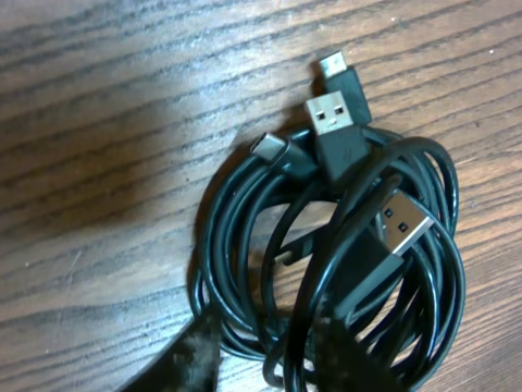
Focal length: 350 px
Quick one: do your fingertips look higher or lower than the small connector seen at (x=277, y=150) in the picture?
lower

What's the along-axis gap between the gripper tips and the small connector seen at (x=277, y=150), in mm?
40

